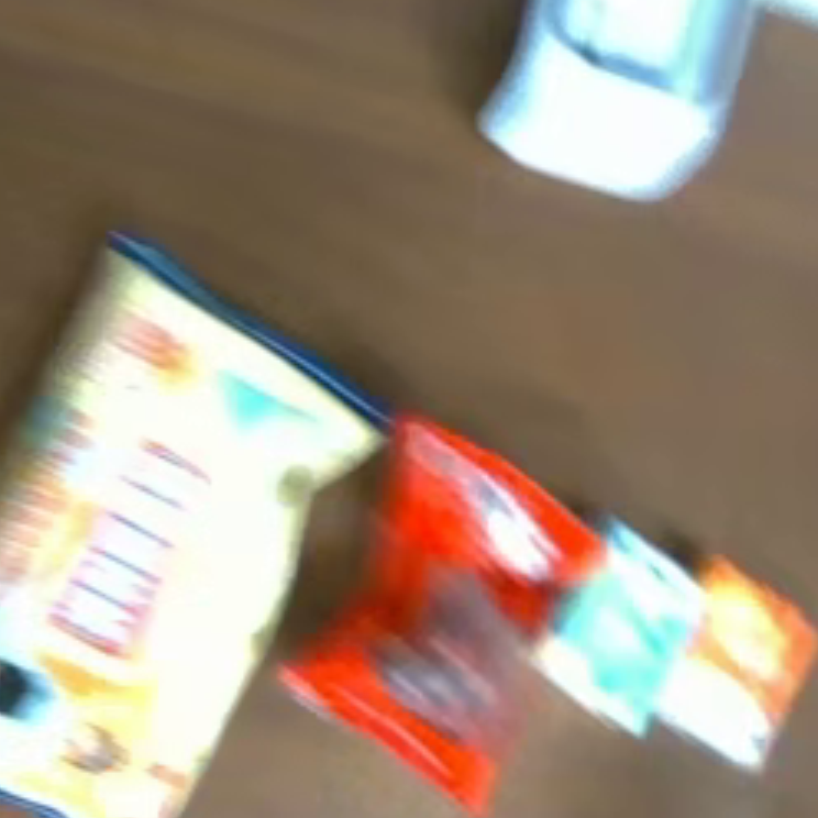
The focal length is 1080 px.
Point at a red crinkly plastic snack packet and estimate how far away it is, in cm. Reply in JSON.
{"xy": [417, 671], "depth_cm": 43.4}
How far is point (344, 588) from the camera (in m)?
0.483
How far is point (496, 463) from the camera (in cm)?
45.0
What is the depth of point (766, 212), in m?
0.589
